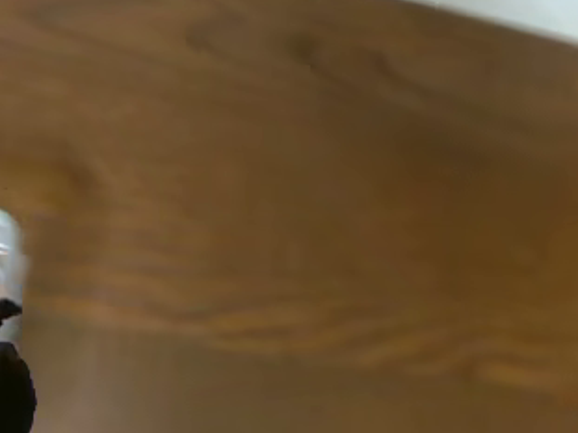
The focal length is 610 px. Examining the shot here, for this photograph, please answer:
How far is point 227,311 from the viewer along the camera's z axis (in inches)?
18.98

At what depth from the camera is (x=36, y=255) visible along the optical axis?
1.527 ft

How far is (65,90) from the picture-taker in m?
0.498

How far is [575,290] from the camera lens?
0.544 metres

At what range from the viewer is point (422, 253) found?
1.720 feet

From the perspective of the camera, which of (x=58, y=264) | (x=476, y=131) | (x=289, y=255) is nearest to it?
(x=58, y=264)

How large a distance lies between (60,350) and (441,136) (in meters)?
0.367

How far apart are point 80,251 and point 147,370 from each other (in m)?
0.104

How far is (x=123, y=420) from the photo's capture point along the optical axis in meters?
0.451

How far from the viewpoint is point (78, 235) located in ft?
1.556

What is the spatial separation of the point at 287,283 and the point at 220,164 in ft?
0.372

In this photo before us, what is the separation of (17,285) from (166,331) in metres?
0.114

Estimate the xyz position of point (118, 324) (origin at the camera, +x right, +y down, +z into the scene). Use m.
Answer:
(-0.128, 0.080, 0.465)

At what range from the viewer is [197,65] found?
0.525m

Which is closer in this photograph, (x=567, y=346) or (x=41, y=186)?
(x=41, y=186)

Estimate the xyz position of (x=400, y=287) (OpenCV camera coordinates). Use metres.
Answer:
(0.095, 0.059, 0.513)

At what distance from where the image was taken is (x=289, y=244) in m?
0.504

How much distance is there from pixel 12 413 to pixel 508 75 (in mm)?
581

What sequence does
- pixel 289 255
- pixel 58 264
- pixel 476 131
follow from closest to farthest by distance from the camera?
pixel 58 264 < pixel 289 255 < pixel 476 131

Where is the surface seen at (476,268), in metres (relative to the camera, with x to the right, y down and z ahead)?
(0.166, 0.046, 0.531)

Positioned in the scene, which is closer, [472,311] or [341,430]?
[341,430]

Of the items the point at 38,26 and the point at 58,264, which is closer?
the point at 58,264

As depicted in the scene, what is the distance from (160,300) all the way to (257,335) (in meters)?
0.080
